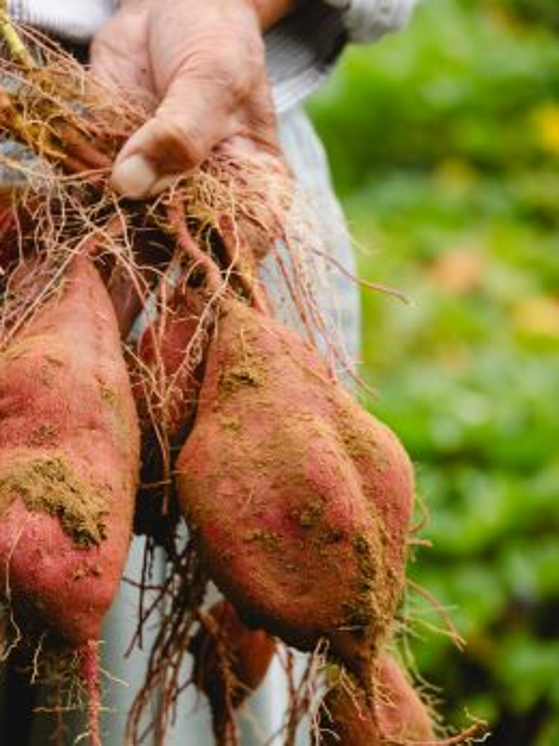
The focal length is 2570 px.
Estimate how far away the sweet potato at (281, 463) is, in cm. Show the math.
Edge pixels: (229, 299), (362, 670)
True size ≈ 13.8 cm
Apparent size = √((362 − 229)² + (670 − 299)²) = 394 px
Distance from the camera = focal length × true size / apparent size = 2570 × 13.8 / 394 = 90.0 cm
